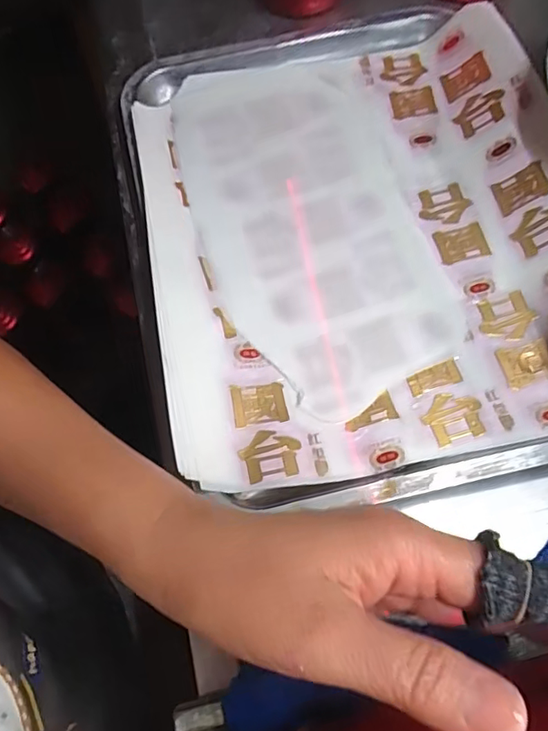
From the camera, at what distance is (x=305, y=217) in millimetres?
379

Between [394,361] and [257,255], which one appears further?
[257,255]

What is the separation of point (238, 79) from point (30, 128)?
1.34 meters

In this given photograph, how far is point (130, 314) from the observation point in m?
0.87

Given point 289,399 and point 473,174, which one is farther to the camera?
point 473,174

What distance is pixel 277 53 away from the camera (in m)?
0.44

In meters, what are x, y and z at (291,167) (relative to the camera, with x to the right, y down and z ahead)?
(0.011, -0.130, 0.396)

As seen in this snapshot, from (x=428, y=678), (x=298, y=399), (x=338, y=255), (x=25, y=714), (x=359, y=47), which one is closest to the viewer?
(x=428, y=678)

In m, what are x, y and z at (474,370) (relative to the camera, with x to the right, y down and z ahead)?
(0.116, 0.005, 0.325)

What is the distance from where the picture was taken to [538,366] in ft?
1.06

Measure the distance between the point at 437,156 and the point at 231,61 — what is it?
16.6 cm

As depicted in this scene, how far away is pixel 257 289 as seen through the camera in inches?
13.93

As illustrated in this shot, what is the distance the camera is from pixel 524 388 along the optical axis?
317 millimetres

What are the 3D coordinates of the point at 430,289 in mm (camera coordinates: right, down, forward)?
(95, -44, 350)

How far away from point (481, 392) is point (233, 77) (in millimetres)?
290

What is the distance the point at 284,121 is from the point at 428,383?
21.5 cm

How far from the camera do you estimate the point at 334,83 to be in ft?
1.41

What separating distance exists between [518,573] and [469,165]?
30.1 centimetres

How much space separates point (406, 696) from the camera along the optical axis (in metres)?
0.14

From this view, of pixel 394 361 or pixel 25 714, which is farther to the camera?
pixel 394 361

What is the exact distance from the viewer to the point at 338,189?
1.266ft

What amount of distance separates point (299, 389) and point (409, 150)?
195 mm

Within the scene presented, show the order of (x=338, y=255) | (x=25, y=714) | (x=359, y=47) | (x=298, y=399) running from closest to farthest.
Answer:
(x=25, y=714) < (x=298, y=399) < (x=338, y=255) < (x=359, y=47)
